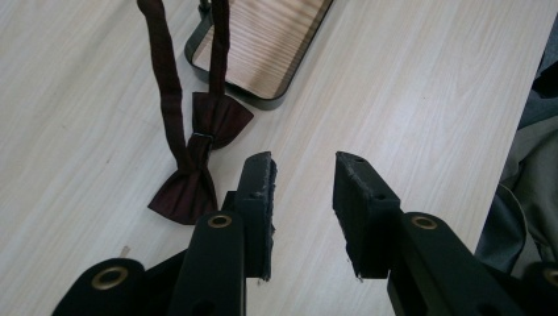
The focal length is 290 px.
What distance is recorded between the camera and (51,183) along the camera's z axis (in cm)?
25.1

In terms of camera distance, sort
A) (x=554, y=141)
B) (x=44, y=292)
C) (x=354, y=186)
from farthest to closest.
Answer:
(x=554, y=141), (x=44, y=292), (x=354, y=186)

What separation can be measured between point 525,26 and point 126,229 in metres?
0.465

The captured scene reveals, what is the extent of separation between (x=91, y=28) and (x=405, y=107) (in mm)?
322

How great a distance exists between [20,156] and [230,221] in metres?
0.286

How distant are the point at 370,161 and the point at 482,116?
0.433 ft

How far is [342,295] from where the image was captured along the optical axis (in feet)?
0.832

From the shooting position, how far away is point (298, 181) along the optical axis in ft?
0.881

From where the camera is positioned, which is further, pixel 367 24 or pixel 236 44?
pixel 367 24

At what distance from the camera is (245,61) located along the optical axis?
0.899 feet

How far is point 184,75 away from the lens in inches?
10.89

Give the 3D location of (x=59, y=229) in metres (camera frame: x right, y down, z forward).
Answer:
(-0.190, 0.062, 0.246)

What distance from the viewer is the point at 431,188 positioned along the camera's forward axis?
0.908 feet

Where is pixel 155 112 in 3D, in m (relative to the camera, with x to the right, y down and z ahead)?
(-0.116, -0.043, 0.269)

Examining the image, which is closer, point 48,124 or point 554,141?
point 48,124

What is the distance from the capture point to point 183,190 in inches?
9.62

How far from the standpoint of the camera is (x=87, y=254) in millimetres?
244

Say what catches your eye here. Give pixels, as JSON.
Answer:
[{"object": "bow tie", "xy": [200, 158]}]
